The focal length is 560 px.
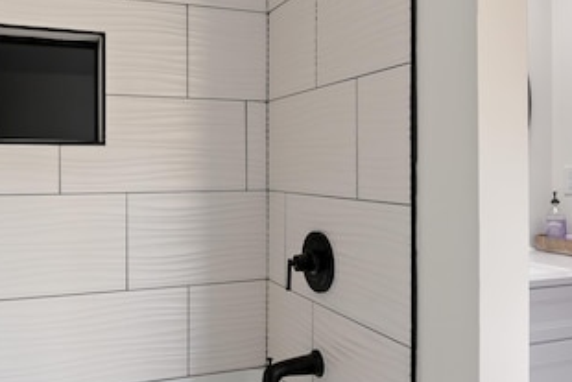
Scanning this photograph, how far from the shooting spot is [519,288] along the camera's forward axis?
1.01m

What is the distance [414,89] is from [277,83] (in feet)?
2.03

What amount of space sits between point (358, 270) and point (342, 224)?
12cm

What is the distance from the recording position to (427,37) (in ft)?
3.45

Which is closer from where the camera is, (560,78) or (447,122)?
(447,122)

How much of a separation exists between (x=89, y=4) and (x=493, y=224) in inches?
45.1

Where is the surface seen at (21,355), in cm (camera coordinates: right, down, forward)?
(-70, 43, 144)

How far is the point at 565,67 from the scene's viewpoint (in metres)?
2.55

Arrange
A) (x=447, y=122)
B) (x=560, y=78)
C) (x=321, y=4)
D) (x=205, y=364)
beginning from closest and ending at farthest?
(x=447, y=122) → (x=321, y=4) → (x=205, y=364) → (x=560, y=78)

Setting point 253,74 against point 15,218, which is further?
point 253,74

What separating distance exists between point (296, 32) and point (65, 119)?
2.24 ft

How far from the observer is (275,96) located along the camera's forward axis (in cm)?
165

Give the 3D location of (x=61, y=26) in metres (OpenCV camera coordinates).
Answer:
(-0.60, -0.44, 1.43)

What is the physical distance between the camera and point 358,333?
4.21ft

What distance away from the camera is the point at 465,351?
1.00 metres

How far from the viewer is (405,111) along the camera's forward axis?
111 centimetres

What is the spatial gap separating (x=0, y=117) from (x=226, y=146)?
627 mm

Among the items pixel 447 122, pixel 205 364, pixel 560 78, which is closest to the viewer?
pixel 447 122

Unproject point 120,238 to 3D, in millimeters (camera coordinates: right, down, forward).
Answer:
(-462, 131, 1531)

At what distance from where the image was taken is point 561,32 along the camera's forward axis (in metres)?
2.56

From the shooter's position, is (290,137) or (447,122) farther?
(290,137)

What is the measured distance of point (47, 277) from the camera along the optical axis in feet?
4.77

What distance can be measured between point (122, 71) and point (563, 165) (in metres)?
1.98
